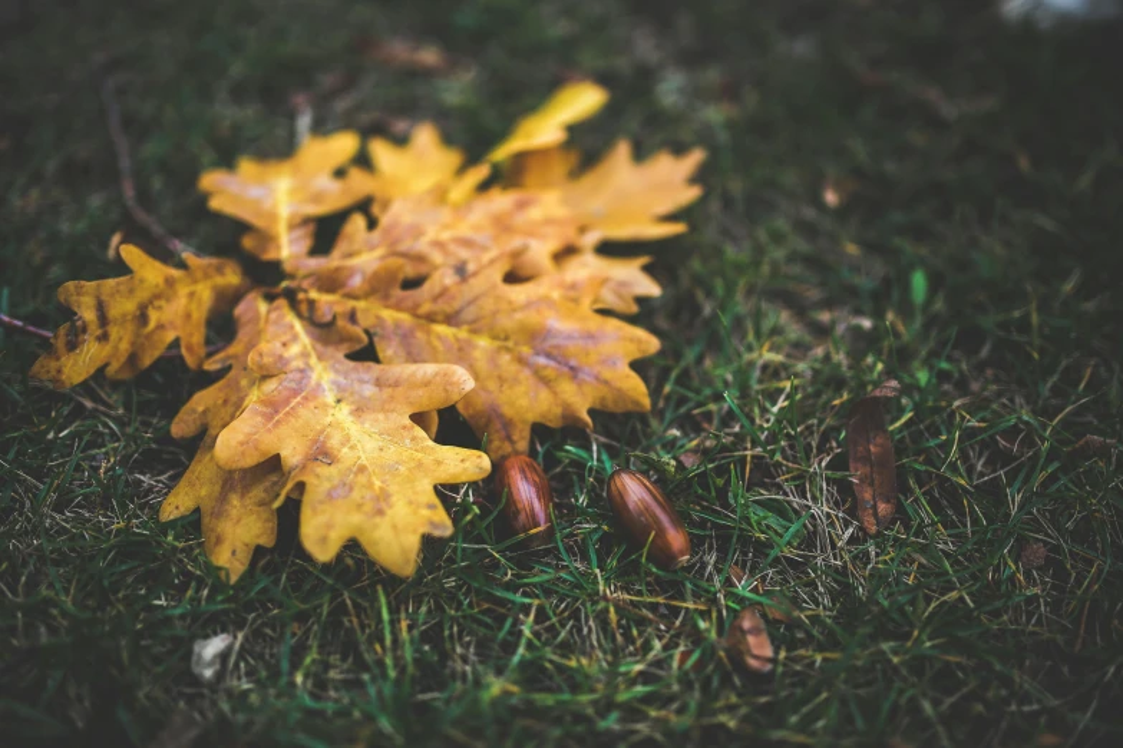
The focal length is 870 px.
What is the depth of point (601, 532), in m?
0.21
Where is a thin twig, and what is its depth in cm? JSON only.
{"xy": [128, 174], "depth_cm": 28.0}
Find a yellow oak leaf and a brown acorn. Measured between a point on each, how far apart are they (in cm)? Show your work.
Yellow oak leaf: at (502, 346), depth ≈ 22.1 cm
Brown acorn: at (648, 519), depth ≈ 20.6 cm
Offset across the image ≈ 5.5 cm
Depth offset = 22.1 − 20.6 = 1.5 cm
Distance = √(offset across the image² + depth offset²) = √(5.5² + 1.5²) = 5.7 cm
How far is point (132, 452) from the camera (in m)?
0.22
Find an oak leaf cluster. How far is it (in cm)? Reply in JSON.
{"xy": [393, 288], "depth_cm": 22.7}
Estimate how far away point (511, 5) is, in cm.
36.1
